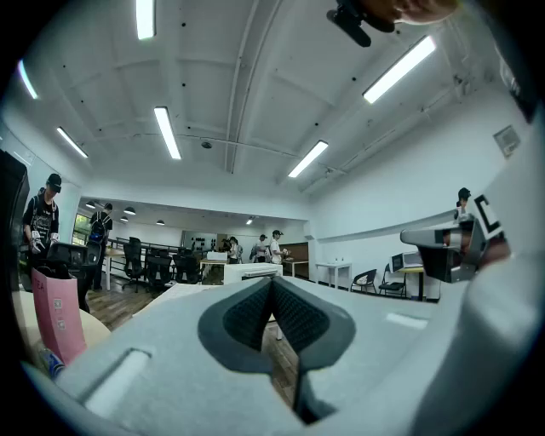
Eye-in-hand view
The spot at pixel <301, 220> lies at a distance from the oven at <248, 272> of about 11.9 feet.
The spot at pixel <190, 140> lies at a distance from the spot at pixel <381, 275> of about 17.4 feet.
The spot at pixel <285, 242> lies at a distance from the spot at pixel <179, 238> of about 16.5 feet.
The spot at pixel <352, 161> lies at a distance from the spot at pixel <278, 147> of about 5.9 feet.
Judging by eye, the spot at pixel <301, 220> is 14.0 feet from the camera.
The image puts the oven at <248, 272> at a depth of 2.8 feet.
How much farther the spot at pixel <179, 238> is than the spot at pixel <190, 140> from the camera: 8.4 feet.
